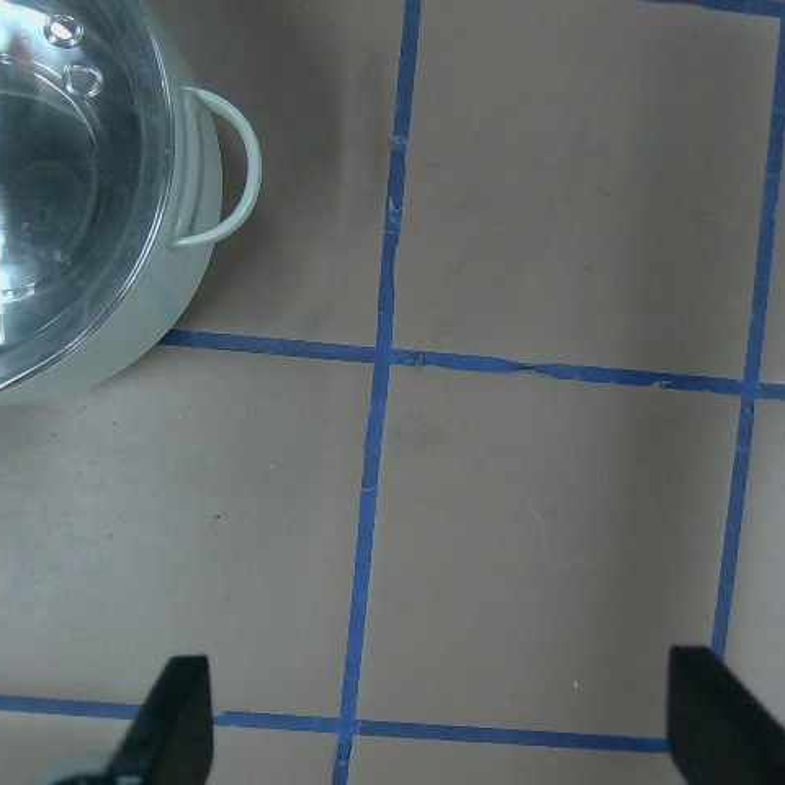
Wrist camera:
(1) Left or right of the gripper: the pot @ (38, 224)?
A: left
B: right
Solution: A: left
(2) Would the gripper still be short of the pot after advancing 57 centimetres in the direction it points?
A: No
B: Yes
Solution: A: No
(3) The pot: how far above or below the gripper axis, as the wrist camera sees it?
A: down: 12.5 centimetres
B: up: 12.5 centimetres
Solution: B: up: 12.5 centimetres
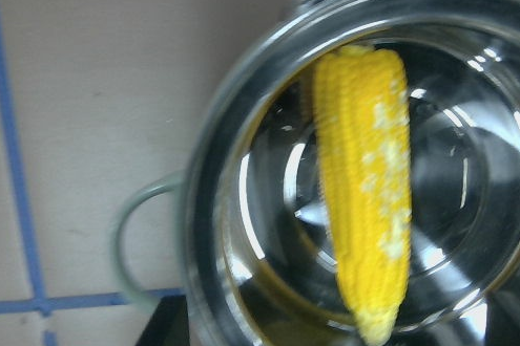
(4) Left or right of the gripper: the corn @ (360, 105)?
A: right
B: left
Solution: A: right
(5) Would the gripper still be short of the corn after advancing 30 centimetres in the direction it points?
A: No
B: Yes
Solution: A: No
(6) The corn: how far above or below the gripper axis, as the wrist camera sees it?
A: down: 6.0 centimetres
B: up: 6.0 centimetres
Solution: B: up: 6.0 centimetres
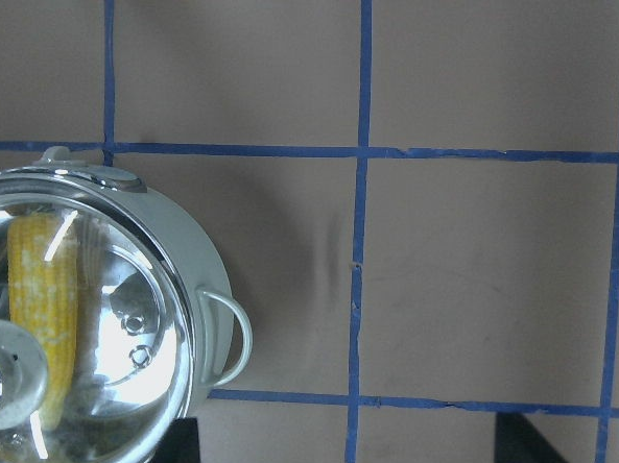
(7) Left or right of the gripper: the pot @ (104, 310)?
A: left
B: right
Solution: A: left
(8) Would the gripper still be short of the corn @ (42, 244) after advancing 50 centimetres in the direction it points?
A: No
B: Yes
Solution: A: No
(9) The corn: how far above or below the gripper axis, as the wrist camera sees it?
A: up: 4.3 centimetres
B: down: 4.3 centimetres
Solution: A: up: 4.3 centimetres
